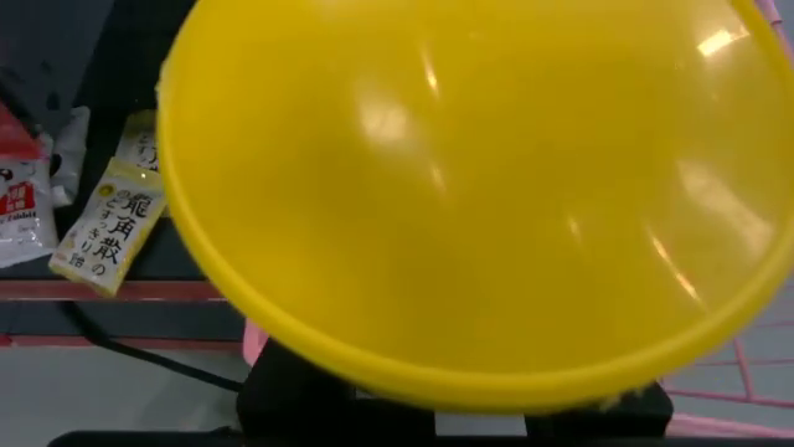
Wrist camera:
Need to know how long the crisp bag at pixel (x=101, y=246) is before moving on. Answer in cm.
About 18 cm

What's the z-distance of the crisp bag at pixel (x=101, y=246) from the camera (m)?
About 0.59 m

